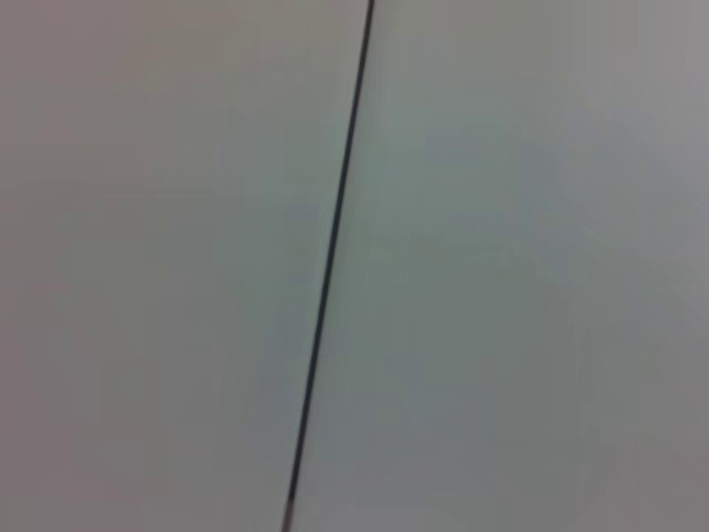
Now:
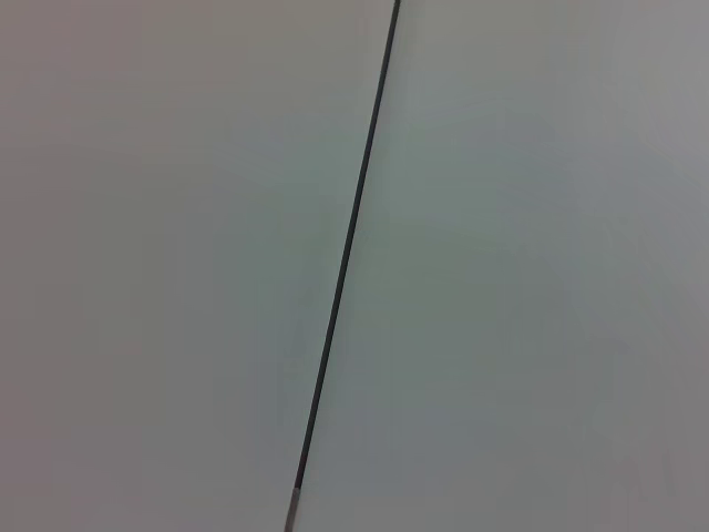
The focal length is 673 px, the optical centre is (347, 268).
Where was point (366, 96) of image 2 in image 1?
[344, 96]
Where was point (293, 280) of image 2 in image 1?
[275, 288]
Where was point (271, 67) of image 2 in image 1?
[245, 68]
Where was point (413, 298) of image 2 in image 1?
[401, 301]
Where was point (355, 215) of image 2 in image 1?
[337, 218]
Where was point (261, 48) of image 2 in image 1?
[234, 49]
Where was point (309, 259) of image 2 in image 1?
[292, 266]
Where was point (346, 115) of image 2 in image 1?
[324, 116]
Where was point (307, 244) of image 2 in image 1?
[289, 250]
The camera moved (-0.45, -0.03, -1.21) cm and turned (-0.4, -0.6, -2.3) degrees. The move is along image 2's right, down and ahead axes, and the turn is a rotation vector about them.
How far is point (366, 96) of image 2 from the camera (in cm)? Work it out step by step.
Same point in image 1: (344, 96)
Lens distortion: small
With the camera's turn undone = (344, 96) rotated by (0.4, 0.6, 2.3) degrees = (358, 91)
Disparity in x = 358 − 366 = -8 px, too small to triangulate
Depth by eye ≈ 40.5 cm
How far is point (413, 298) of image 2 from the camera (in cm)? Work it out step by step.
Same point in image 1: (401, 301)
Lens distortion: small
With the camera's turn undone = (401, 301) rotated by (0.4, 0.6, 2.3) degrees = (407, 299)
Disparity in x = 407 − 413 = -6 px, too small to triangulate
Depth by eye ≈ 39.2 cm
